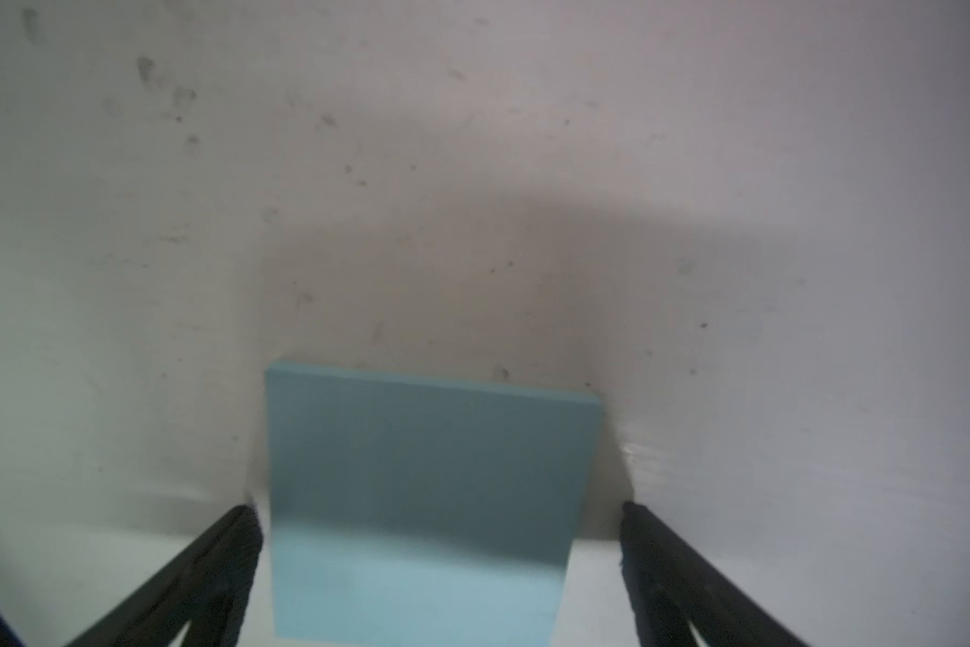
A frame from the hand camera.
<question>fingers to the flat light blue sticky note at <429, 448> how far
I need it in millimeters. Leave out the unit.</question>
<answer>26</answer>
